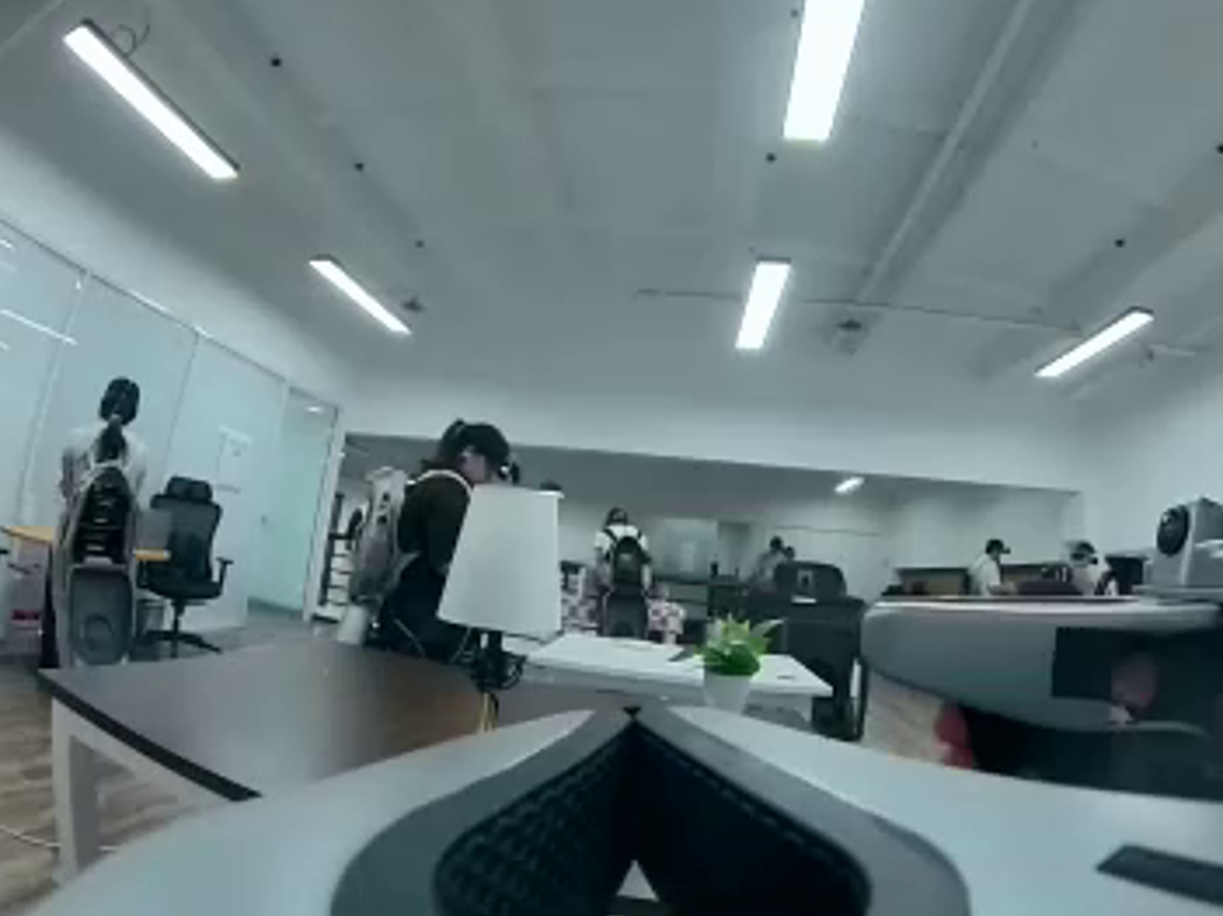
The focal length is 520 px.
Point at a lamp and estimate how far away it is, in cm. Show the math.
Position in the image: (506, 579)
Edges: (440, 606), (559, 606)
Span in pixels = 559 - 440 = 119 px
True span ≈ 14.8 cm
Depth = focal length × true span / span in pixels = 520 × 14.8 / 119 = 64.7 cm
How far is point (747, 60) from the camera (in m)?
2.370
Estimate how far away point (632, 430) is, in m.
5.240
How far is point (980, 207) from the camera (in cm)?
290.6
